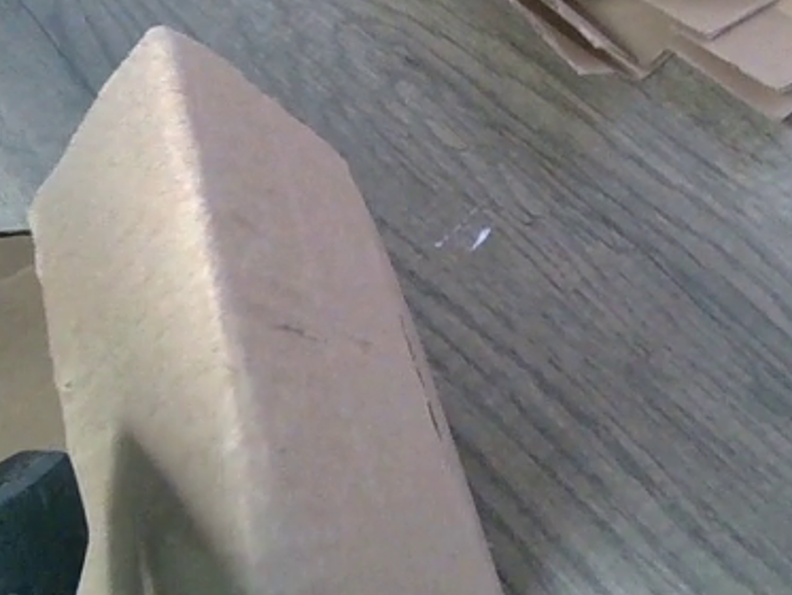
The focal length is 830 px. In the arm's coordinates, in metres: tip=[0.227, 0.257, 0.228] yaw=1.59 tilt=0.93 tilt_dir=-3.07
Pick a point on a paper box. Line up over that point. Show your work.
Paper box: pixel (287, 553)
Going straight down, the gripper lands at: (457, 514)
Error right in the picture ≈ -0.015 m
Error up in the picture ≈ -0.007 m
Picture right, in the arm's axes = (cos(yaw), sin(yaw)) = (cos(1.59), sin(1.59)) = (-0.019, 1.000)
Picture up, in the arm's axes = (-sin(yaw), cos(yaw)) = (-1.000, -0.019)
Move = error right × picture right + error up × picture up = -0.015 × (-0.019, 1.000) + (-0.007) × (-1.000, -0.019) = (0.007, -0.015) m
Goal = tip + move = (0.227, 0.257) + (0.007, -0.015) = (0.234, 0.242) m
Length of the move = √(0.007² + (-0.015)²) = 0.017 m
Lined up before moving (within 0.02 m)? 0.017 < 0.02, so yes
